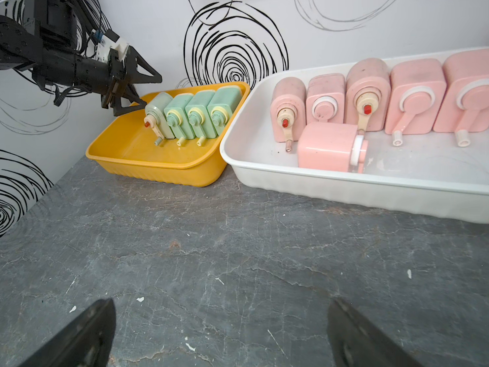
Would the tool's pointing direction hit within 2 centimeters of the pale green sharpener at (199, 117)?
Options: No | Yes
No

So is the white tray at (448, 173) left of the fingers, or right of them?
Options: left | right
right

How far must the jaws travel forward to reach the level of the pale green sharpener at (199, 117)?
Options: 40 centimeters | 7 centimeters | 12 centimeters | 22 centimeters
40 centimeters

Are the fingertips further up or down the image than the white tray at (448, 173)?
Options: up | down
down

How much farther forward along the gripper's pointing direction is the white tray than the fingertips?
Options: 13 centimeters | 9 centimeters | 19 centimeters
19 centimeters

